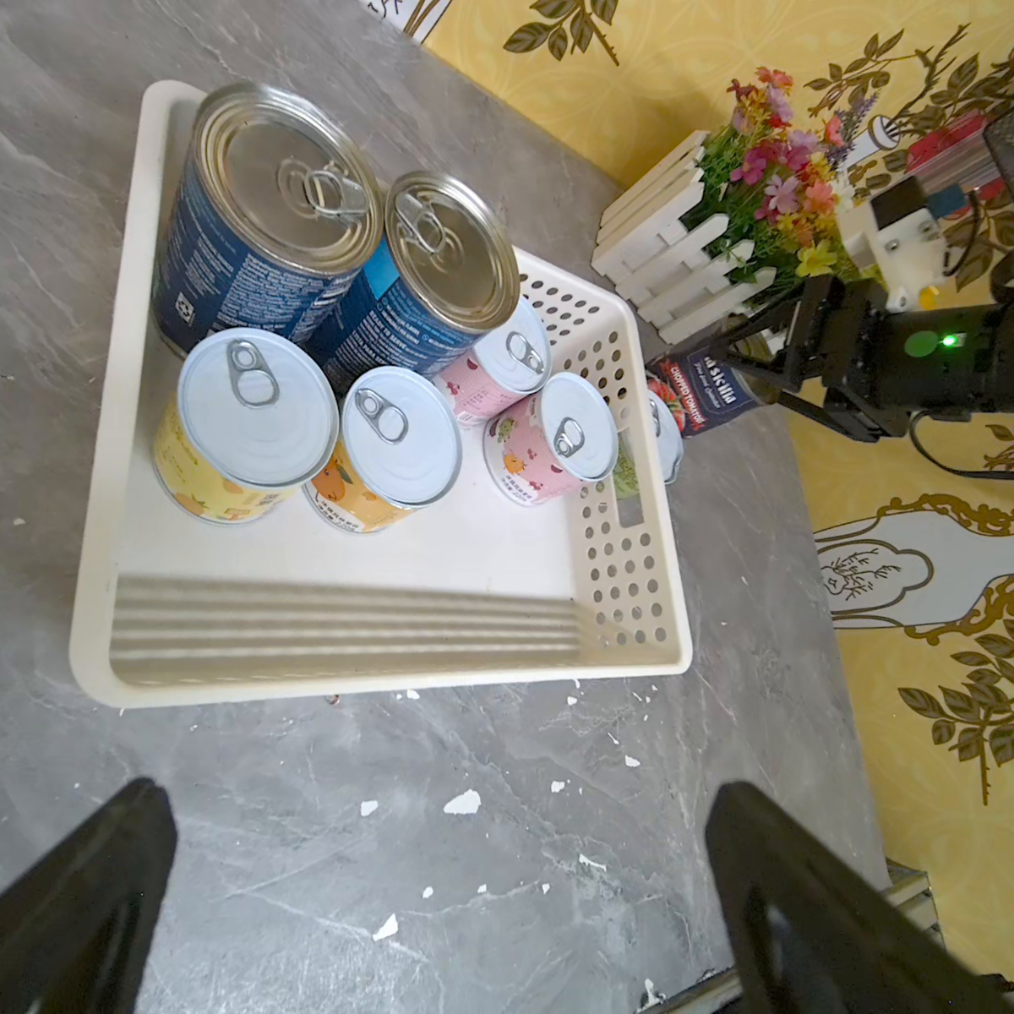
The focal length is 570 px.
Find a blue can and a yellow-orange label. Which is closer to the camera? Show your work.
Blue can: pixel (277, 205), depth ≈ 24.0 cm
Yellow-orange label: pixel (215, 498), depth ≈ 26.7 cm
Compare the depths: 24.0 < 26.7
Answer: blue can
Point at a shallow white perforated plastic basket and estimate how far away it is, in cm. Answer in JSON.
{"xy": [491, 593], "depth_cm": 38.9}
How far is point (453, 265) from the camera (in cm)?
29.3
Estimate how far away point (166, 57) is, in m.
0.36
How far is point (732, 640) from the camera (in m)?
0.54
